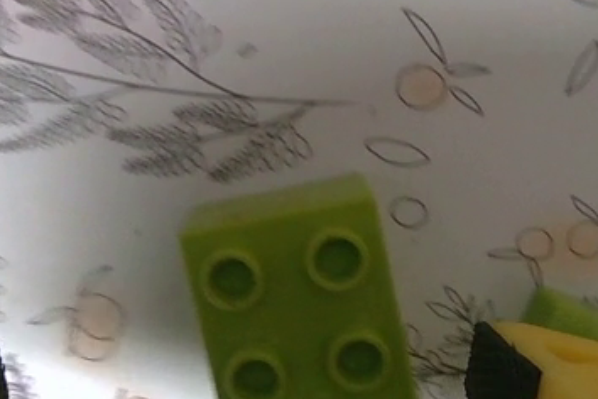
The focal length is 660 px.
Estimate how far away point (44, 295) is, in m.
0.126
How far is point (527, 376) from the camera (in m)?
0.077
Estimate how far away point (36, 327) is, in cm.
12.6
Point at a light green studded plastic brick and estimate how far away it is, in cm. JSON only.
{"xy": [316, 360], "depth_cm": 10.1}
